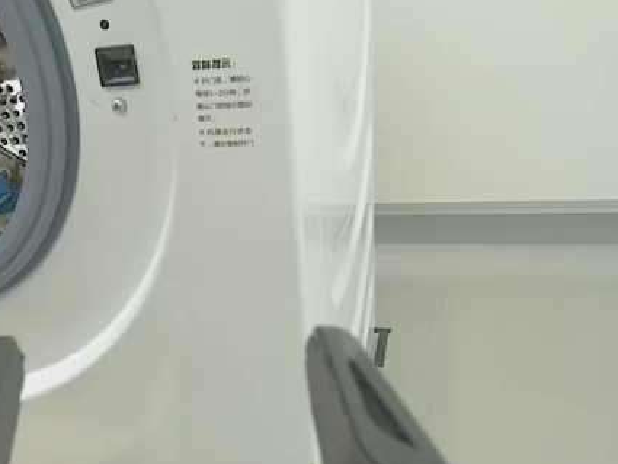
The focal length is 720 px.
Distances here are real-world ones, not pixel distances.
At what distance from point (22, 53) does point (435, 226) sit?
35.04 inches

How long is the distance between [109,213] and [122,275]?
0.044 m

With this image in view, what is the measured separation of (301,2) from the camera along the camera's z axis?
357mm

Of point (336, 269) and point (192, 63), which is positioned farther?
point (336, 269)

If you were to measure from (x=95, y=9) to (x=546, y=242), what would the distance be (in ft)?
2.949

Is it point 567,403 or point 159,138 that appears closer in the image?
point 159,138

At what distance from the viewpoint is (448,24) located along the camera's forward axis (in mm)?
944

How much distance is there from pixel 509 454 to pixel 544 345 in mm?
194

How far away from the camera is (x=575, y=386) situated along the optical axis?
2.791 feet

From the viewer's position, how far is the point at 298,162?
0.377m

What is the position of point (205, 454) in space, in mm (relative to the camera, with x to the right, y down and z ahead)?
(-70, 152, 486)

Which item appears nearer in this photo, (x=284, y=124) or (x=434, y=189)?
(x=284, y=124)

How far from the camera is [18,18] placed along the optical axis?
0.361m

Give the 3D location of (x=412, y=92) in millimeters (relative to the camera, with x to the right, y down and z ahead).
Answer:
(129, -183, 989)

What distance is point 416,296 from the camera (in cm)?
101.9

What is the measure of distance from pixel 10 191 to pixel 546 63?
26.61 inches

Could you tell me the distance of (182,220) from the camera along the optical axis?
396 millimetres

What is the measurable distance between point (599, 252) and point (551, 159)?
171mm

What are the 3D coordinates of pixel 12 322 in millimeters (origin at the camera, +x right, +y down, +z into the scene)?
(-208, 63, 480)

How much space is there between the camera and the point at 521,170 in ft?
3.397

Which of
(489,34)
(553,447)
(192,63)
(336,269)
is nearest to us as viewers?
(192,63)

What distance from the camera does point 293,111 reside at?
362mm

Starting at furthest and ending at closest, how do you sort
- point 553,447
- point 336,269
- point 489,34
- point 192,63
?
point 489,34, point 553,447, point 336,269, point 192,63
